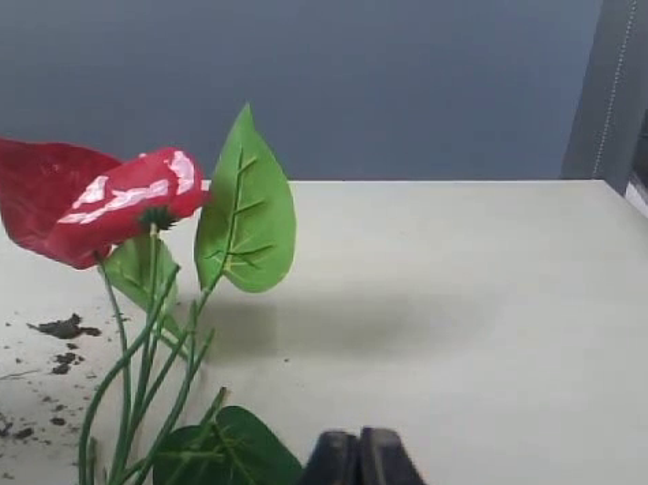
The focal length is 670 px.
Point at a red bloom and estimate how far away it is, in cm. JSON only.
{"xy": [71, 200], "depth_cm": 45.0}
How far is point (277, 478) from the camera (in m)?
0.344
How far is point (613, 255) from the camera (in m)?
0.606
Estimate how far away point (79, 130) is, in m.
0.919
